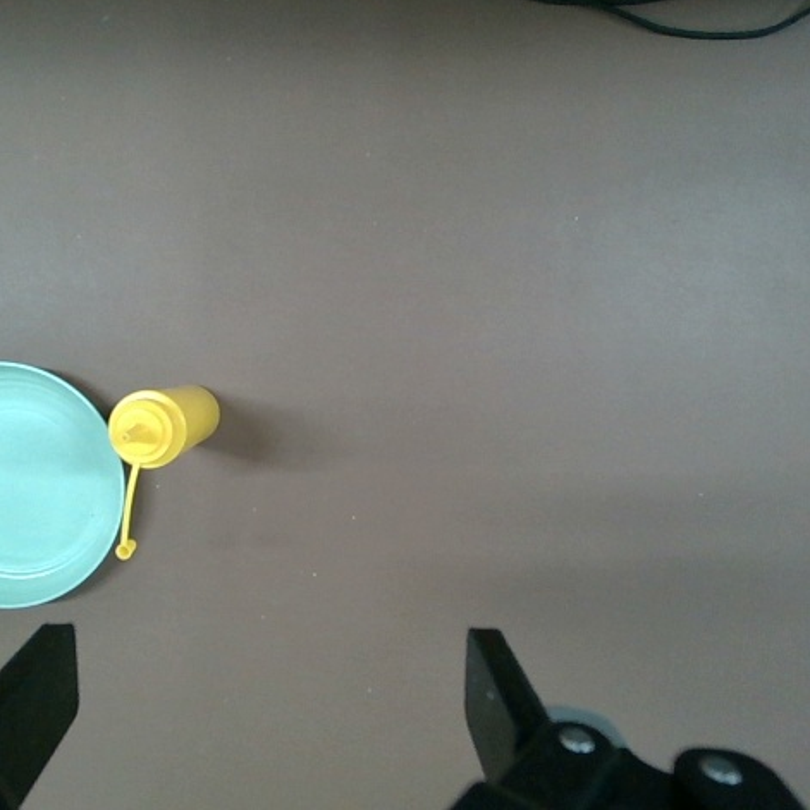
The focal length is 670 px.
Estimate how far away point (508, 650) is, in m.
0.132
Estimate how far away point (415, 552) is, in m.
0.545
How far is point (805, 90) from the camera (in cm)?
50.9
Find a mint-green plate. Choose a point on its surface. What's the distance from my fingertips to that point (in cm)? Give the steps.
Where the fingertips would meet: at (276, 642), depth ≈ 16.4 cm
Mint-green plate: at (0, 475), depth ≈ 54.5 cm
Ahead = object depth − fingertip depth = 54.5 − 16.4 = 38.1 cm
Right of the fingertips ≈ -25.2 cm
Down from the fingertips ≈ 0.2 cm
Total distance = √(ahead² + right² + down²) = √(38.1² + (-25.2)² + 0.2²) = 45.7 cm
